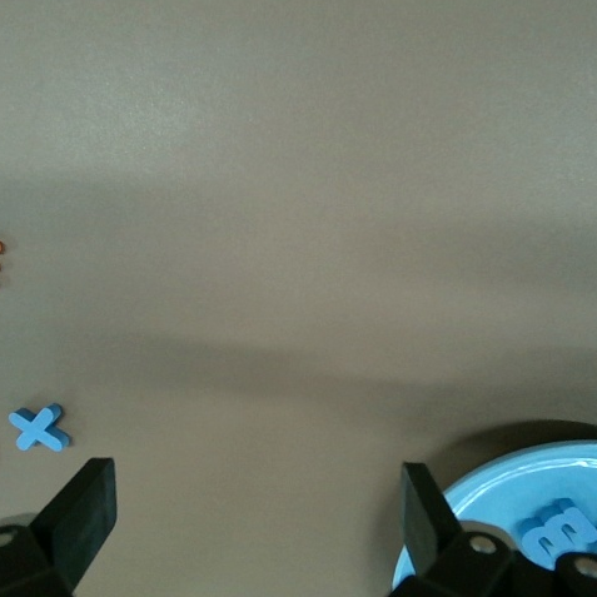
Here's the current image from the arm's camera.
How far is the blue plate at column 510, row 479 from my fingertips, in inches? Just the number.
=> 6.3
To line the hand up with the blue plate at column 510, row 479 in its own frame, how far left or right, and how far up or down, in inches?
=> 5.0 right, then 1.6 down
